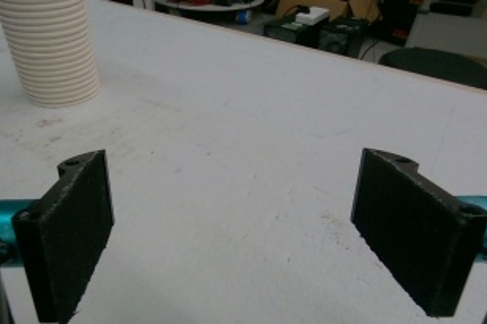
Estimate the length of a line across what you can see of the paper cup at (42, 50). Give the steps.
Physical size: about 6.8 cm
Edge pixels: (12, 56), (90, 42)
Apparent size = sqrt((90 - 12)^2 + (56 - 42)^2) = 79 px
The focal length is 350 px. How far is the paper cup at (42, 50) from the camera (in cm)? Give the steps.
Depth = focal length * physical size / apparent size = 350 * 6.8 / 79 = 30.1 cm
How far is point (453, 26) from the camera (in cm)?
147.1
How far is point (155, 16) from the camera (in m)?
0.571
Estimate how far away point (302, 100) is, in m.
0.343
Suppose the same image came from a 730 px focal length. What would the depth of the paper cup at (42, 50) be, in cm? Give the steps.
Depth = focal length * physical size / apparent size = 730 * 6.8 / 79 = 62.8 cm
